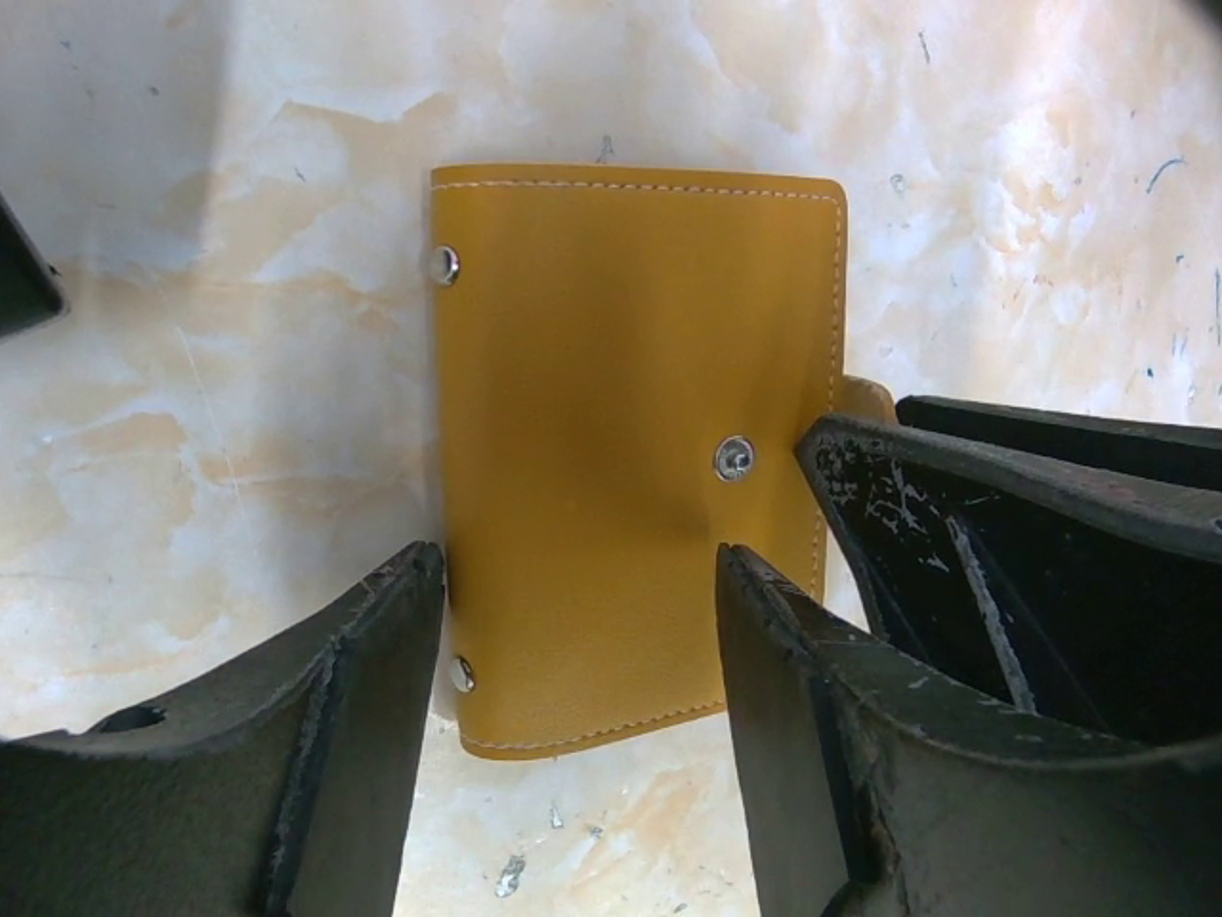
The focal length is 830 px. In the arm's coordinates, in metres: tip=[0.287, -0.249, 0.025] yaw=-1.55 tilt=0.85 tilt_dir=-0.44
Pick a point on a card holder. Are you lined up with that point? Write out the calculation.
Card holder: at (610, 442)
Going straight down, the gripper lands at: (564, 560)
Error right in the picture ≈ 0.008 m
Error up in the picture ≈ 0.022 m
Picture right, in the arm's axes = (cos(yaw), sin(yaw)) = (cos(-1.55), sin(-1.55)) = (0.021, -1.000)
Picture up, in the arm's axes = (-sin(yaw), cos(yaw)) = (1.000, 0.021)
Move = error right × picture right + error up × picture up = 0.008 × (0.021, -1.000) + 0.022 × (1.000, 0.021) = (0.022, -0.008) m
Target = tip + move = (0.287, -0.249) + (0.022, -0.008) = (0.309, -0.257) m
Length of the move = √(0.022² + (-0.008)²) = 0.023 m
Lined up (within 0.02 m)? 0.023 ≥ 0.02, so no
